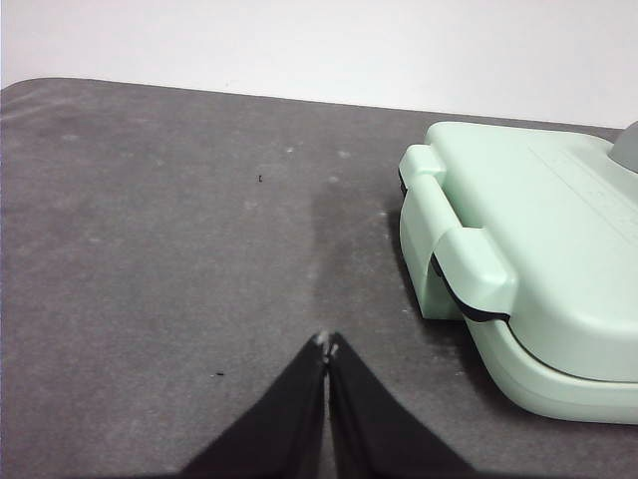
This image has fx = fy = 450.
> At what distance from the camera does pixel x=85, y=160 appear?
44.9 cm
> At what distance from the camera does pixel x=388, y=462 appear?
6.8 cm
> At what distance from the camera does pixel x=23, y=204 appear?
37.2 cm
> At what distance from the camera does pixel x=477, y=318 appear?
23.2 cm
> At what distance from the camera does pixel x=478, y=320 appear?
23.3 cm
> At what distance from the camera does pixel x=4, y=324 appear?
26.5 cm
